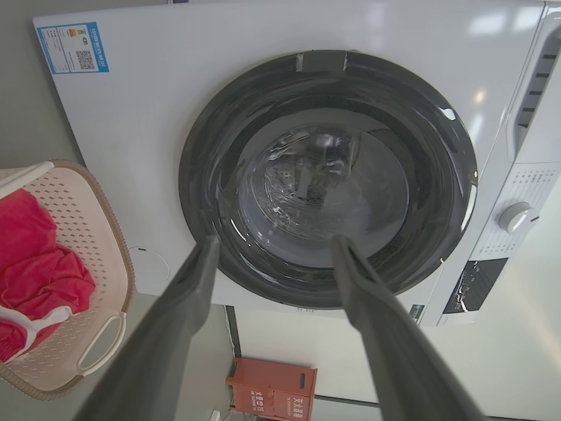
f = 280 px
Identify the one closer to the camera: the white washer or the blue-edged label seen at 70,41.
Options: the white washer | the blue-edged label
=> the white washer
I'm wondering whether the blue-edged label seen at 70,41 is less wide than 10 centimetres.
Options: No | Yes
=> Yes
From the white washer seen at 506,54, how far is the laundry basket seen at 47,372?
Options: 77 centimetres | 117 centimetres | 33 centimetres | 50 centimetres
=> 77 centimetres
